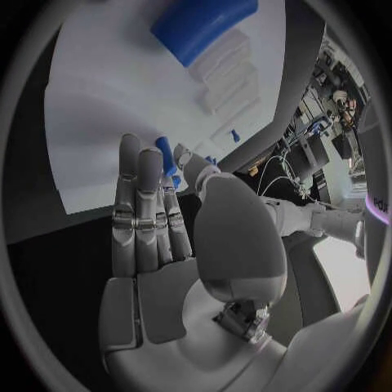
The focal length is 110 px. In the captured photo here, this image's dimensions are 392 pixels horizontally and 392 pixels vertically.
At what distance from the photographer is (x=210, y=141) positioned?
0.21 meters

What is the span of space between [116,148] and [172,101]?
8.2 cm

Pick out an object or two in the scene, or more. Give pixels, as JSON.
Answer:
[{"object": "small blue peg", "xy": [164, 151]}]

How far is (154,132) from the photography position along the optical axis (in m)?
0.12

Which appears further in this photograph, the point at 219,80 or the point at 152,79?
the point at 219,80

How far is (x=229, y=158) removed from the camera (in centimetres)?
40.0

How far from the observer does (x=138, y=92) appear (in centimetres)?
7.4

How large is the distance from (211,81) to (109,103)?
104 millimetres

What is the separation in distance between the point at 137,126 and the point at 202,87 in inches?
3.10

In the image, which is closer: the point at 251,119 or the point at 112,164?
the point at 112,164

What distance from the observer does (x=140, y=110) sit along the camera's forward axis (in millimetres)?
90

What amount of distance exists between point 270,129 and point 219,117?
29.5 cm

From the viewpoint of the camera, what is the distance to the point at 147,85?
0.238 feet

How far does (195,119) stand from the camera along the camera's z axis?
0.14 metres

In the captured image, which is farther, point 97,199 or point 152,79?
point 97,199

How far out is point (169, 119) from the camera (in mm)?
119

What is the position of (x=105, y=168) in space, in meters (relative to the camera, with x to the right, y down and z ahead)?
(-0.126, -0.031, 0.126)

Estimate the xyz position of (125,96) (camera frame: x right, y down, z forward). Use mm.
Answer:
(-60, -70, 71)
